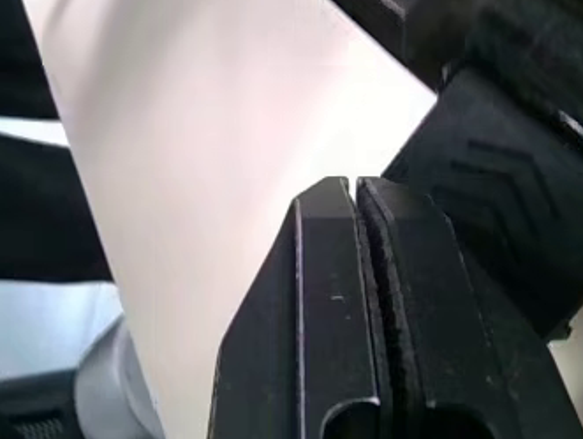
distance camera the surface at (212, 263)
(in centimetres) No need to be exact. 16
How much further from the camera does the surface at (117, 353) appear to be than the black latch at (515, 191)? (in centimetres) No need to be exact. 27
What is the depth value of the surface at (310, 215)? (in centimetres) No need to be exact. 8
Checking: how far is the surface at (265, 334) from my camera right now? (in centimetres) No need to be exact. 7
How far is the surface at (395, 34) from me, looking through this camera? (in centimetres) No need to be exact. 9
